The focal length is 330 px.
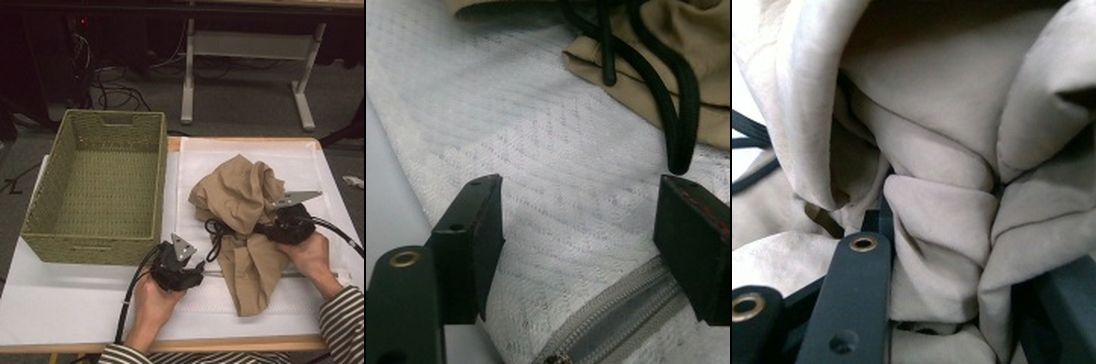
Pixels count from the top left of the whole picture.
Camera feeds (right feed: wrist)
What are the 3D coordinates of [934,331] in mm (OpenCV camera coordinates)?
(5, 36, 79)

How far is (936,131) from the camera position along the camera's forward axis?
72 millimetres

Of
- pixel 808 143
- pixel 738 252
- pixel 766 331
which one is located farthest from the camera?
pixel 738 252

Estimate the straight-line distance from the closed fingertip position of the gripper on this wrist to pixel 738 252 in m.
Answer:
0.07

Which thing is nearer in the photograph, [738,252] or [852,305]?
[852,305]

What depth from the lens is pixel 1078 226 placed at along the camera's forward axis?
0.06 metres

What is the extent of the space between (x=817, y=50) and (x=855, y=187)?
0.146ft

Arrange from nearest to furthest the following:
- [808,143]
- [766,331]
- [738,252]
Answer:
[766,331] → [808,143] → [738,252]

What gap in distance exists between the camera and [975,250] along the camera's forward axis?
0.07 m

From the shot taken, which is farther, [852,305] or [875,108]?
[875,108]

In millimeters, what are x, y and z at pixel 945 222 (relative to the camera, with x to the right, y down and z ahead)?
(7, 9, 72)

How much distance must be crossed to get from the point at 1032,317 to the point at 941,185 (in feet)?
0.11

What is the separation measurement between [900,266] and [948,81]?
42mm

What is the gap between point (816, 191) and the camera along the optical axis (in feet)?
0.28

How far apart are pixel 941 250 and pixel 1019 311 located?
0.02 metres

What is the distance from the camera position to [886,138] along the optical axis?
0.08 metres

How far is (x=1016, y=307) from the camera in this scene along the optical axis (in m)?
0.08

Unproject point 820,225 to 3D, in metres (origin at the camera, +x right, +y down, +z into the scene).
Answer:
(-0.035, 0.016, 0.123)

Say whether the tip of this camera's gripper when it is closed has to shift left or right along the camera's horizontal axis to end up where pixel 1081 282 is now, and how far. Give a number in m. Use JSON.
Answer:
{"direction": "right", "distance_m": 0.025}

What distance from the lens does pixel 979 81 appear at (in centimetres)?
6.8

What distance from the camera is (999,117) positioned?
0.07 meters

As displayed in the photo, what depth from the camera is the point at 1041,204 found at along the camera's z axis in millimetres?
62

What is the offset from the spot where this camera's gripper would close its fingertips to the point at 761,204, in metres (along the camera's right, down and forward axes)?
(-0.074, 0.003, 0.030)

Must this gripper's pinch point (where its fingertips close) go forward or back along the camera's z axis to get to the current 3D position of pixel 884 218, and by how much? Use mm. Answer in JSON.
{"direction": "back", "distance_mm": 28}

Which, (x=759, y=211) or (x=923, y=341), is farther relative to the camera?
(x=759, y=211)
